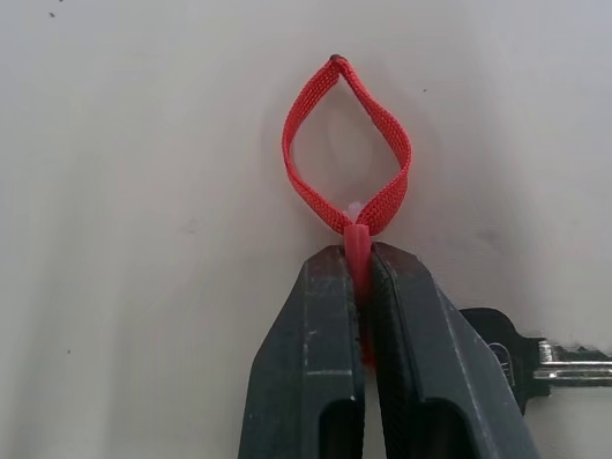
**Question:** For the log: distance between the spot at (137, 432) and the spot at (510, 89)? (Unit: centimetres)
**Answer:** around 11.9 cm

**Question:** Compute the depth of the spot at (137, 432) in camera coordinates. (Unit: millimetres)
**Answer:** around 94 mm

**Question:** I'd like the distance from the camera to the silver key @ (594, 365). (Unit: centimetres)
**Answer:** around 8.9 cm

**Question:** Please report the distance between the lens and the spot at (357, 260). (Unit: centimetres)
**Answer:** around 8.7 cm

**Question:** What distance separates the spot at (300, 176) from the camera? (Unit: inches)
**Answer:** around 4.4 in

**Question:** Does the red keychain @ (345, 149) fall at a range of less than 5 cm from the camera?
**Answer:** no

